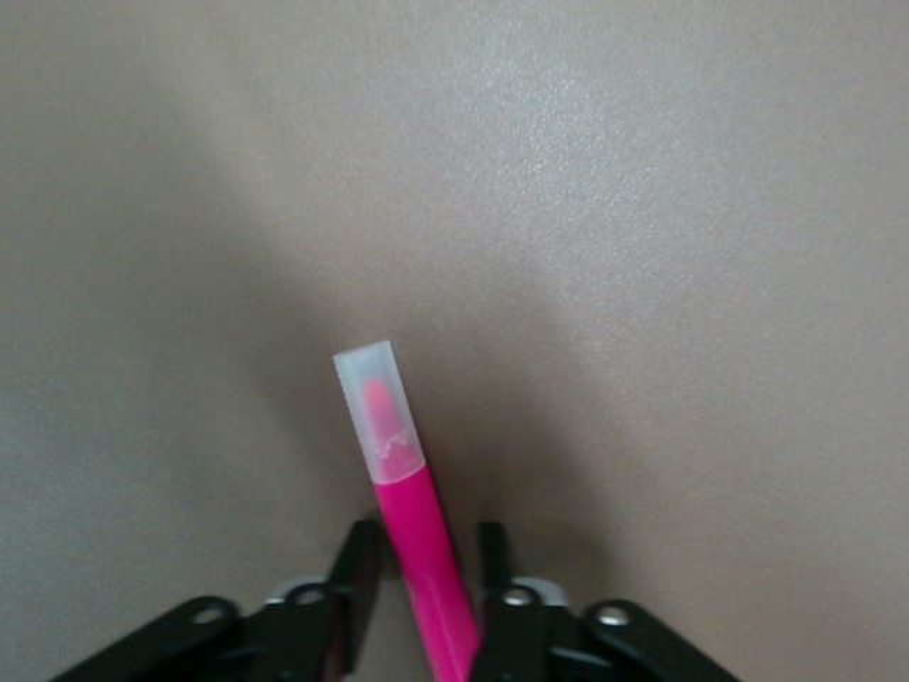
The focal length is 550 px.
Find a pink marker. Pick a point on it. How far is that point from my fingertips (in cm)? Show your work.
Where the fingertips would meet: at (424, 555), depth ≈ 16.4 cm
Pink marker: at (367, 370), depth ≈ 14.4 cm
Forward = object depth − fingertip depth = 14.4 − 16.4 = -2.0 cm
Right of the fingertips ≈ -1.4 cm
Down from the fingertips ≈ -5.6 cm
Distance = √(forward² + right² + down²) = √((-2.0)² + (-1.4)² + (-5.6)²) = 6.1 cm
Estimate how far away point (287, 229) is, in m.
0.14
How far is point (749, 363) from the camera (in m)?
0.14
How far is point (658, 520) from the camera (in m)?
0.15
